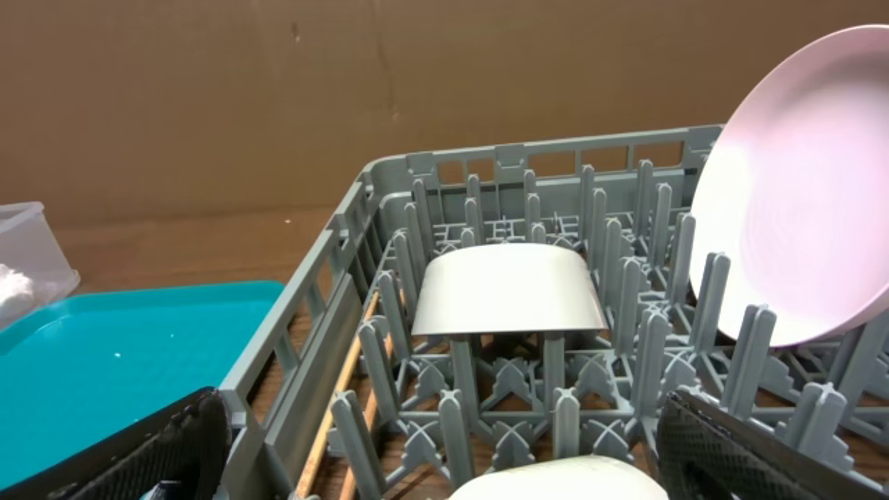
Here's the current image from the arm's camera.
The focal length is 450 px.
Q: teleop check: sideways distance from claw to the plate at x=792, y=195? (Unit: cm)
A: right by 22.9 cm
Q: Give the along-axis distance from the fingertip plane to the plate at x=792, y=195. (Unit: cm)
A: 21.1 cm
